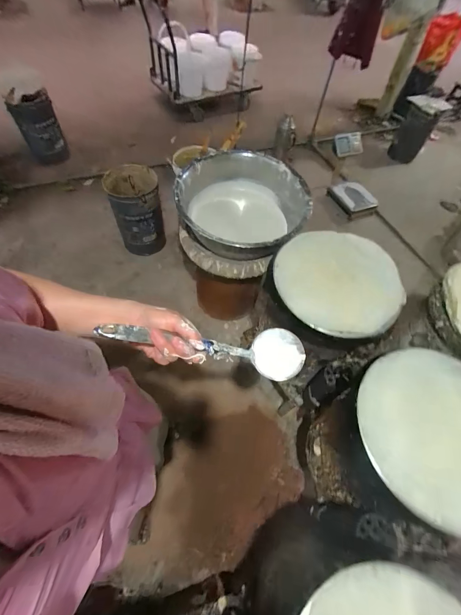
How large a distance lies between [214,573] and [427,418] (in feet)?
3.217

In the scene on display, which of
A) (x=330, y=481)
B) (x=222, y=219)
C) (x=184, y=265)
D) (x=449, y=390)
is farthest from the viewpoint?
(x=184, y=265)

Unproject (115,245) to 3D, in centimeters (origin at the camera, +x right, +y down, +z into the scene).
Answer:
(-84.1, -45.3, 209.6)

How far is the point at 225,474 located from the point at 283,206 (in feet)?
4.129

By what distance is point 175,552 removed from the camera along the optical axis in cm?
110.3

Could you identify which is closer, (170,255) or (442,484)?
(442,484)

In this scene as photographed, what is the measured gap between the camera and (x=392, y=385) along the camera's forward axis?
70.1 cm

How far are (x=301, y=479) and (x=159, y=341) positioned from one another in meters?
1.180

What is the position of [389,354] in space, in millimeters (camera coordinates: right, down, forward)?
(414, 122, 730)

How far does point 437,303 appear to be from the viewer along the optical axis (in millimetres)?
902

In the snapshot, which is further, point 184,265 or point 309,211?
point 184,265

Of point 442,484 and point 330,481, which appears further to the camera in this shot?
point 330,481

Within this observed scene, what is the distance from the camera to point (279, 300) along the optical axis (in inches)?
32.46

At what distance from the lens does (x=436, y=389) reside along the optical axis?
0.698 meters

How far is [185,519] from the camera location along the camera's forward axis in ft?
3.775

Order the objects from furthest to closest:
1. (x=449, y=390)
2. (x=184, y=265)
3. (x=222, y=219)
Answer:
1. (x=184, y=265)
2. (x=222, y=219)
3. (x=449, y=390)

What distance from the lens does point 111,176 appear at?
65.40 inches

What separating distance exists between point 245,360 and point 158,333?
4.061ft

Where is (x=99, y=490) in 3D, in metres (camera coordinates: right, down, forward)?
(-0.157, 0.219, 0.341)

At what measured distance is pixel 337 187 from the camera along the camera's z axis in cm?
232.1

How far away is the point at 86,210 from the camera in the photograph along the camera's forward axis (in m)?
2.207

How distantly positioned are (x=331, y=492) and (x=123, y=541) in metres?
0.684

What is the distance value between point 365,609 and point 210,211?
51.70 inches
